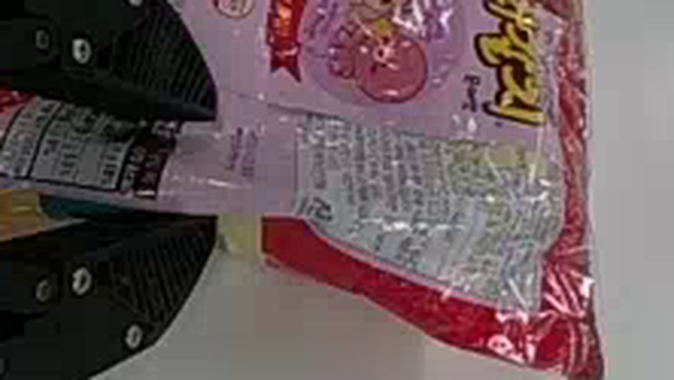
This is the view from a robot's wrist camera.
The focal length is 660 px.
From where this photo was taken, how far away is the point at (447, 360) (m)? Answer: ~0.27 metres
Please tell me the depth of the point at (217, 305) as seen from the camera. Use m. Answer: ~0.23 metres
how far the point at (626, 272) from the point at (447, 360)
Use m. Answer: ~0.14 metres
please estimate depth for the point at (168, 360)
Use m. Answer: ~0.22 metres
